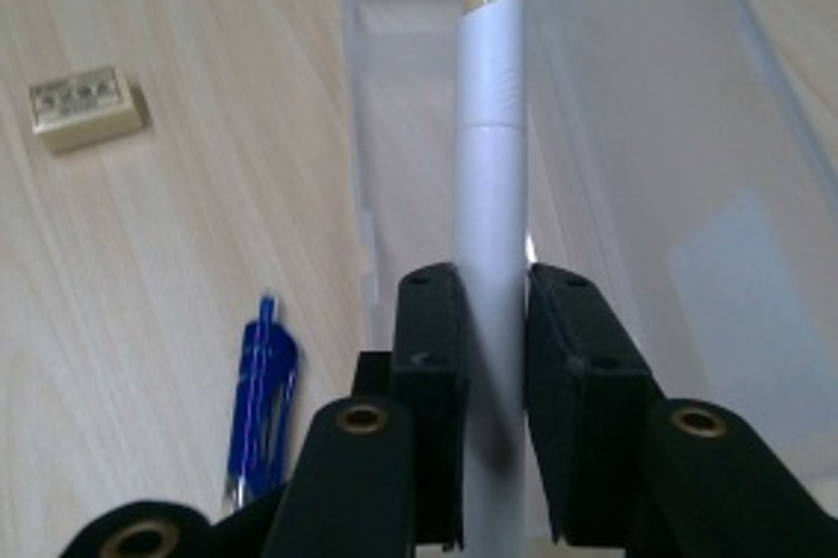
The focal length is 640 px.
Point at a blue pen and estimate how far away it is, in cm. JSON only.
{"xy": [269, 349], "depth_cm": 18.0}
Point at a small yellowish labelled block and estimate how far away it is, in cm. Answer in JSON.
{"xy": [87, 113], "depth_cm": 20.9}
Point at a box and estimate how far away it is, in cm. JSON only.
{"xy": [691, 208], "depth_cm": 16.1}
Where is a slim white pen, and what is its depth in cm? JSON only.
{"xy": [491, 157], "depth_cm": 9.1}
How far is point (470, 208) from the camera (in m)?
0.092
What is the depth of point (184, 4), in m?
0.253
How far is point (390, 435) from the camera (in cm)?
6.6
